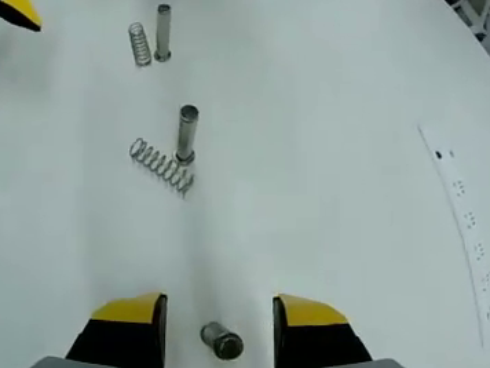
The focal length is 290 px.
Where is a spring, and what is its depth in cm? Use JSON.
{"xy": [167, 168], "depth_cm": 21.6}
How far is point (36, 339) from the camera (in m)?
0.149
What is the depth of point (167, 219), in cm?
20.1
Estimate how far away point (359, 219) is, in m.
0.225
